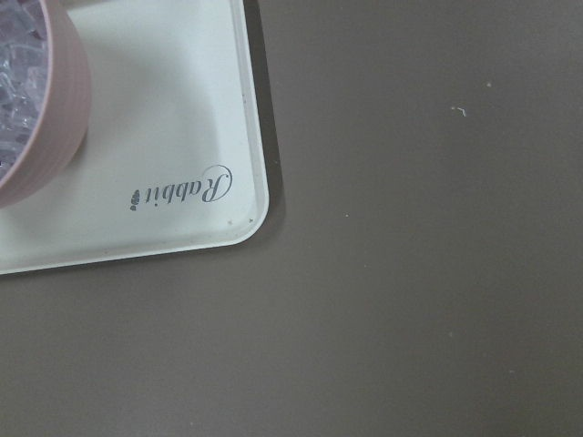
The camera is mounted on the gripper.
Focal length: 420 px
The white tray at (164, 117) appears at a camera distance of 33.9 cm.
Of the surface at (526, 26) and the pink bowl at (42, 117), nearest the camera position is the pink bowl at (42, 117).
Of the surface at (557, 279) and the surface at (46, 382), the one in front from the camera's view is the surface at (557, 279).
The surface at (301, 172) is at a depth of 32.4 cm.
